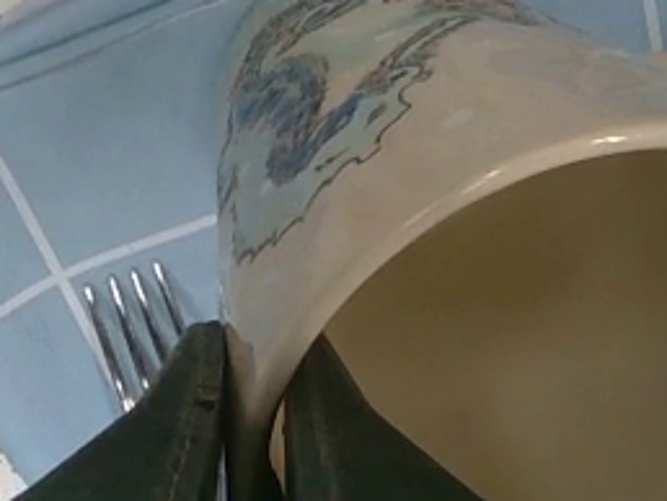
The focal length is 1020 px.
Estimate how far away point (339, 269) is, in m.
0.110
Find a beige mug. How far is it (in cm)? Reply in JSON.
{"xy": [580, 259], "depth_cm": 19.2}
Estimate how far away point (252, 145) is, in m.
0.166
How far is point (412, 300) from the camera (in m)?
0.204
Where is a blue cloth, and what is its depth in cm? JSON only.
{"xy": [40, 163], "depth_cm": 25.2}
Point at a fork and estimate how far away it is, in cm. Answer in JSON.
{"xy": [138, 324], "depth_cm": 27.4}
